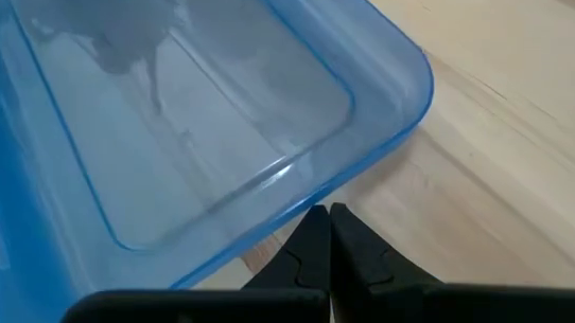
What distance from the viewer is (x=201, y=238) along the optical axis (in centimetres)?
13.2

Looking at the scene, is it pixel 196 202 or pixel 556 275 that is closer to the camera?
pixel 556 275

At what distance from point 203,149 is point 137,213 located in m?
0.037

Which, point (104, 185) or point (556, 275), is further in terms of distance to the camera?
point (104, 185)

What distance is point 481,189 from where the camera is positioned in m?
0.120

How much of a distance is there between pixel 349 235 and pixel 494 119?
0.086 m

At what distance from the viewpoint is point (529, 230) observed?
0.112m

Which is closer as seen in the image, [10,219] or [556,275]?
[556,275]

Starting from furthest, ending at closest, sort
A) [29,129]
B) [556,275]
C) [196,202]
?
[29,129]
[196,202]
[556,275]

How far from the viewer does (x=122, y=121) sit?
0.156 m

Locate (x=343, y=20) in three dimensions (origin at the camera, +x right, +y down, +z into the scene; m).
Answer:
(0.025, -0.064, 0.155)

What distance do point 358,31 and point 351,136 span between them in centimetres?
5.1

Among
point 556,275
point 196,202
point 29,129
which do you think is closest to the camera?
point 556,275

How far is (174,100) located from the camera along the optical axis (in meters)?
0.156

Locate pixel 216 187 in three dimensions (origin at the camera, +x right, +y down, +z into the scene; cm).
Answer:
(-2.9, 1.1, 13.8)

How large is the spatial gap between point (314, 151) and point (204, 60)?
71 mm

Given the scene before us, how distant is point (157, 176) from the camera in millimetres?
143

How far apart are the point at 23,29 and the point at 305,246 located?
20.6 centimetres

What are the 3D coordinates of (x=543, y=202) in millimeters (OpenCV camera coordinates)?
(86, 14, 114)

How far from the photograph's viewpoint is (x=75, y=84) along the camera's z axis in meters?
0.167

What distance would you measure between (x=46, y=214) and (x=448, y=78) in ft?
0.575

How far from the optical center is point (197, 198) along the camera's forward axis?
13.8 cm

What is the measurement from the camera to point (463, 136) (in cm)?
12.8
